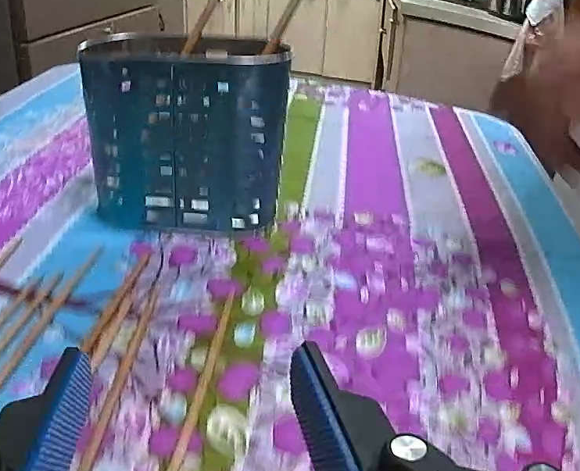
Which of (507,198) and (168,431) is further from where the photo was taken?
(507,198)

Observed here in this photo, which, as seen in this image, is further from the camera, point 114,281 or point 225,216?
point 225,216

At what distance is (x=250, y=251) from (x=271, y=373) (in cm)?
11.6

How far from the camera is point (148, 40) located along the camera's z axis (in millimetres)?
347

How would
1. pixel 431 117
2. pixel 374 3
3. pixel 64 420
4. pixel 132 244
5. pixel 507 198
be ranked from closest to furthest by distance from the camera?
1. pixel 64 420
2. pixel 132 244
3. pixel 507 198
4. pixel 431 117
5. pixel 374 3

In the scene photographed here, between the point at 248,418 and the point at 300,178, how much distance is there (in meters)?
0.271

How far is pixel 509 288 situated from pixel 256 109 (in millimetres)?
240

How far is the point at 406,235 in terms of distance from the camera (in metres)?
0.402

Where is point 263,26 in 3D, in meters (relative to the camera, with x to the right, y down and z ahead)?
(-0.126, -1.356, 2.913)

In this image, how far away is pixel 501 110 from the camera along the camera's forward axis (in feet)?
5.391

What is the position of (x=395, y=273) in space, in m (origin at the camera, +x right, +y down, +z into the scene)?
(0.080, 0.028, 0.358)

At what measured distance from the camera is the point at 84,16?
962mm

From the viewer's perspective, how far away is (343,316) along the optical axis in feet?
1.035

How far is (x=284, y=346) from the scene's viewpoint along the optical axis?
0.288 m

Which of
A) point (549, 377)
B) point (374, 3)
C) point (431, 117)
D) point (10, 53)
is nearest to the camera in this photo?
point (549, 377)

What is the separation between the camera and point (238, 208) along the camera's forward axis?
358 millimetres

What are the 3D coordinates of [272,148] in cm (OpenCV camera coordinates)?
(-1.2, -6.2, 34.3)

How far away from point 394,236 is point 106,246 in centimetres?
23.4

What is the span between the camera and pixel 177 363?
10.48 inches

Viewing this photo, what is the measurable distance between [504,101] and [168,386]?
1.729 meters

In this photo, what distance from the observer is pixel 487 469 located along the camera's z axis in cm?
22.7

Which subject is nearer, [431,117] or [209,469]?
[209,469]

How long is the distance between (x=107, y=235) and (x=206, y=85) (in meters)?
0.146
